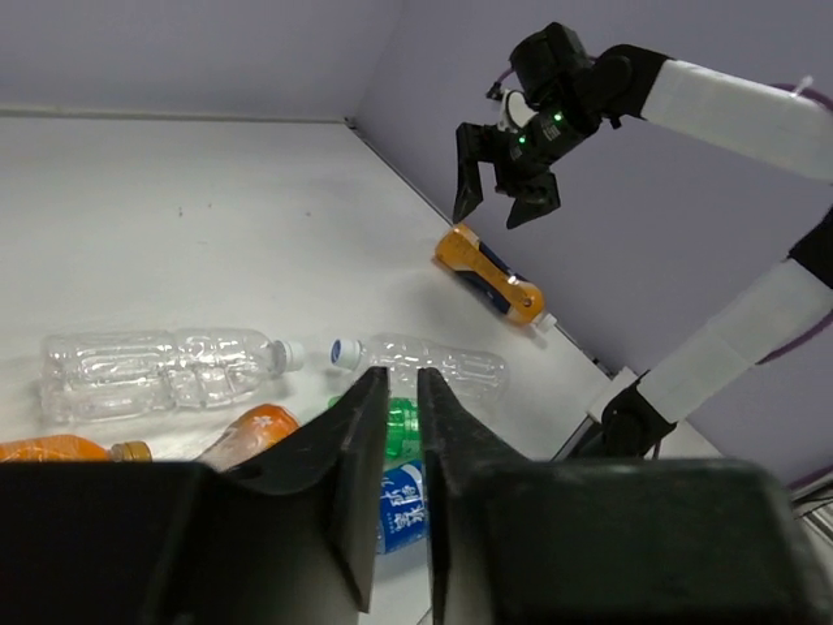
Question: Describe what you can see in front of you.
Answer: Several plastic bottles are lying on a white surface, some clear and others with orange, green or blue colouring. Another robot arm with a black gripper reaches in from the right, near an orange bottle. Pale grey-purple walls surround the back and right side of the work area.

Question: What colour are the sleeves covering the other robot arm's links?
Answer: The sleeves on the other arm are white.

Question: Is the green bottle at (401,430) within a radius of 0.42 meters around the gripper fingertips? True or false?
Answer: True

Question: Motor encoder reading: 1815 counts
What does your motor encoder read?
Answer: 1815 counts

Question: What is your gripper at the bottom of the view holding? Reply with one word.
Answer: Nothing

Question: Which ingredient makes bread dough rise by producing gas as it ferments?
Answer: Yeast

